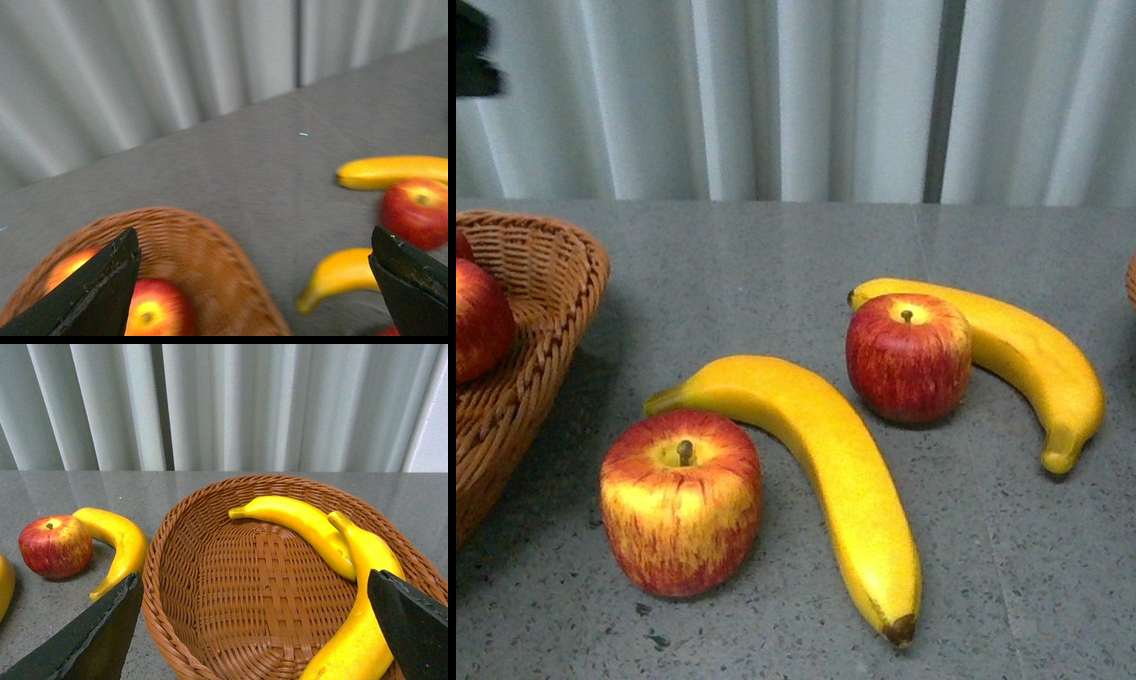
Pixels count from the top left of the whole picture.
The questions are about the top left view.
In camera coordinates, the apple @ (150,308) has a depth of 0.23 m.
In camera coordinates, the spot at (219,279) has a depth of 0.27 m.
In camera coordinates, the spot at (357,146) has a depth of 0.42 m.
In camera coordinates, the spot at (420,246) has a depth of 0.26 m.
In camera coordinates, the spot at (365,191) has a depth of 0.36 m.
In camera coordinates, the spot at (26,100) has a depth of 0.42 m.
